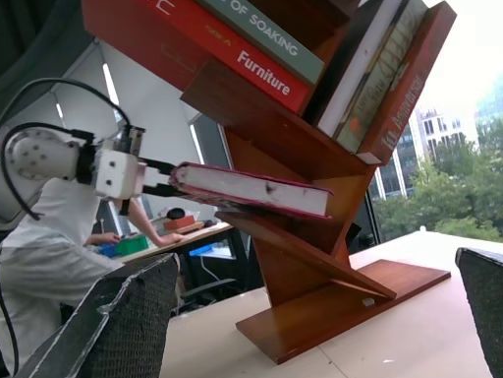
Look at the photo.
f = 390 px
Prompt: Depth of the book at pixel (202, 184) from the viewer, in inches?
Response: 15.3 inches

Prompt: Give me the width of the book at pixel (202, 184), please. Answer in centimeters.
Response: 3.2 centimeters

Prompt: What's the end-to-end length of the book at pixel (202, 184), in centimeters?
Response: 16.5 centimeters

